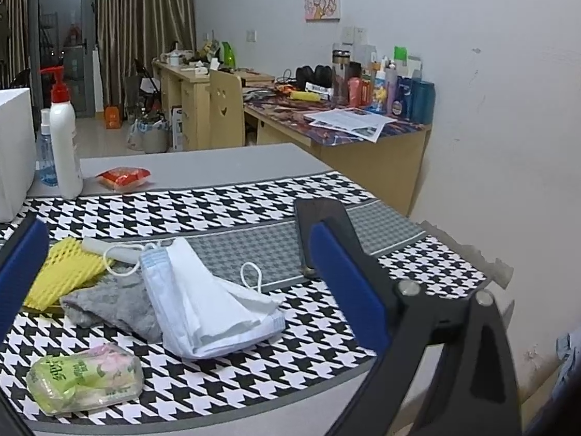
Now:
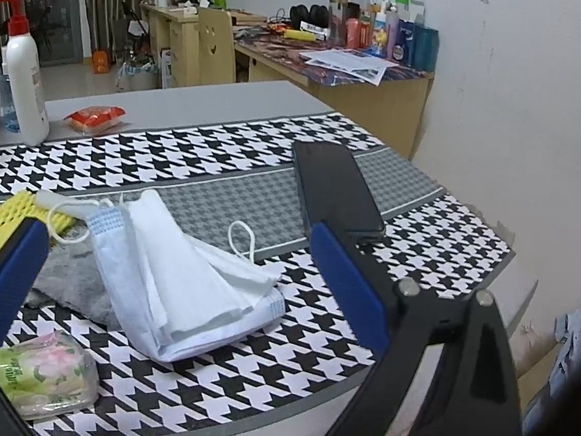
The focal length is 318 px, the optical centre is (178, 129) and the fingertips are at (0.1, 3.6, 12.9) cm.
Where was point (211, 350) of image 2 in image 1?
[229, 353]
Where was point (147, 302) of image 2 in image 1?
[184, 314]
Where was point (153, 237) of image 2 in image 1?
[185, 271]
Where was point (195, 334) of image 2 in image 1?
[218, 339]
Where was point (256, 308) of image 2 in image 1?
[263, 323]
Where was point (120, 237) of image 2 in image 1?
[165, 268]
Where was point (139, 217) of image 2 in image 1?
[174, 257]
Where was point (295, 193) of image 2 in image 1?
[295, 242]
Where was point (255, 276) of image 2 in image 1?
[262, 299]
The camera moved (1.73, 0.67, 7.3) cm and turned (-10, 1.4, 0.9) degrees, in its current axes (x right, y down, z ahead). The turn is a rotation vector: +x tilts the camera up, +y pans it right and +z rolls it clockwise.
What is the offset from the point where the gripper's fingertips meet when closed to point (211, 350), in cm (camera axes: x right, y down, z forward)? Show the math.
In image 1: (229, 353)
Lens distortion: too large to triangulate
Depth: about 14.5 cm
Right of the camera: about 1.8 cm
Down from the camera: about 12.3 cm
From the fingertips = (right, down, depth) - fingertips = (1.8, 12.3, 14.5) - (0.1, 3.6, 12.9) = (1.7, 8.7, 1.6) cm
Would closing now pinch that exact spot? no
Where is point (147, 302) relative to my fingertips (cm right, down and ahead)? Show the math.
In image 1: (184, 314)
Lens distortion: too large to triangulate
Depth: about 14.4 cm
Right of the camera: about -1.6 cm
Down from the camera: about 8.8 cm
From the fingertips = (right, down, depth) - fingertips = (-1.6, 8.8, 14.4) - (0.1, 3.6, 12.9) = (-1.7, 5.2, 1.5) cm
Would closing now pinch that exact spot? no
